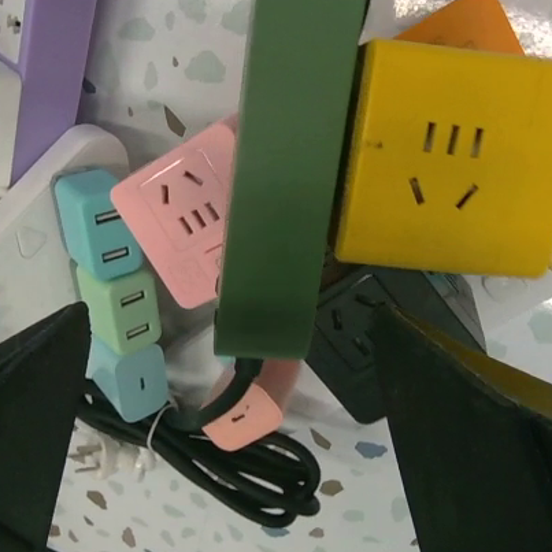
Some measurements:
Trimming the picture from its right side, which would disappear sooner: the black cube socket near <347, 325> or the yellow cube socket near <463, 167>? the yellow cube socket
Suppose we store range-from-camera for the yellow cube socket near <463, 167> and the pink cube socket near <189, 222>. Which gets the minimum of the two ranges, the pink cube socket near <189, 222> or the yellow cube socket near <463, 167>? the yellow cube socket
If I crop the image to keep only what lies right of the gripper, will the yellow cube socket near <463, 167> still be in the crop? yes
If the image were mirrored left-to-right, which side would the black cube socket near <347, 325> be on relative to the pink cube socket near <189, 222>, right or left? left
